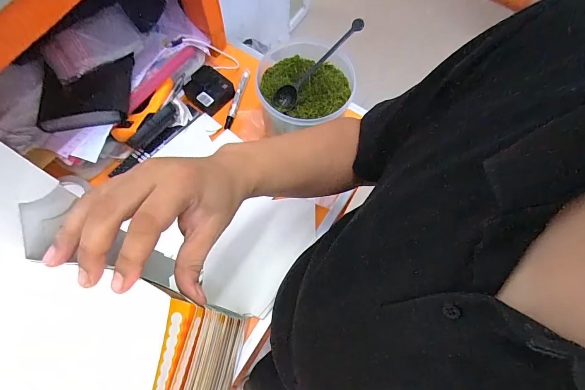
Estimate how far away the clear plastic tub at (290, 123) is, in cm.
56.3
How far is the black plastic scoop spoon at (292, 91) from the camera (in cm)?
54.1
